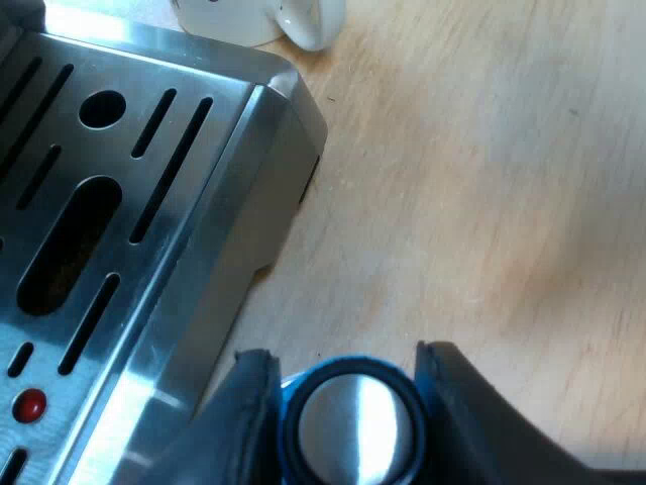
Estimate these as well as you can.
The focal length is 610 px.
### Tell me the depth offset from the surface at (13, 460) to the surface at (271, 147).
5.1 centimetres.

### Camera-to-surface at (96, 31) range?
26.5 centimetres.

### The surface at (139, 250) and the surface at (299, 175): which is further from the camera?
The surface at (299, 175).

### Compute the depth of the surface at (323, 231) in camera coordinates.
27.8 centimetres.

### please estimate depth for the surface at (518, 178)
28.2 centimetres.

